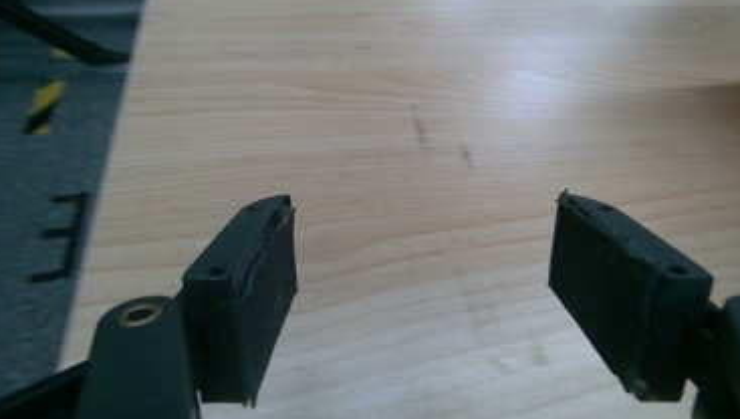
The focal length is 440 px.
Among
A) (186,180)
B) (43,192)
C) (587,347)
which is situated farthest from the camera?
(43,192)

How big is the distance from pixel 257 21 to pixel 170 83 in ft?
0.21

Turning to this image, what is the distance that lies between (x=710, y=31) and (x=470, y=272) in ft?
0.85

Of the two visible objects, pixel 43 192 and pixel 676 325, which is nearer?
pixel 676 325

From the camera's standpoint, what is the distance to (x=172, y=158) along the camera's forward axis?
177mm

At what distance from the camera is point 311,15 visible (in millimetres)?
242

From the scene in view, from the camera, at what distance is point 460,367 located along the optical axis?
0.14 m

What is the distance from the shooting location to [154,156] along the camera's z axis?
17.7cm

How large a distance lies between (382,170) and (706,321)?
13.0 cm

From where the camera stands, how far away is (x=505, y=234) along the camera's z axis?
17.1 centimetres

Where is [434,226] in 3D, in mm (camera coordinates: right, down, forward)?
(25, 7, 170)

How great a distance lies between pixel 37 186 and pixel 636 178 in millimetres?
751

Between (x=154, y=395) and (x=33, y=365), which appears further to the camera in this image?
(x=33, y=365)

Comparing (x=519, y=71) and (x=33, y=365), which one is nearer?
(x=519, y=71)

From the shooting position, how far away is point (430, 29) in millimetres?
246

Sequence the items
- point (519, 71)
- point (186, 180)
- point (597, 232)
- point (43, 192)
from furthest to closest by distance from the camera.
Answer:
point (43, 192), point (519, 71), point (186, 180), point (597, 232)

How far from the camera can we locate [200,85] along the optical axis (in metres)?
0.20

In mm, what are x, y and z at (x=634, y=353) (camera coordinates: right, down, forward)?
(44, 24, 72)

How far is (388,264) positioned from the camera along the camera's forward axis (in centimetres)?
15.9

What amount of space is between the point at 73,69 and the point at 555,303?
91.4cm

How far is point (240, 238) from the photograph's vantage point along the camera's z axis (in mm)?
79

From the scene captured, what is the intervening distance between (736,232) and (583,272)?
0.491 ft

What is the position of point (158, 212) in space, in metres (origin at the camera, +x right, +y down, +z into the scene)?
(-0.078, 0.001, 0.162)
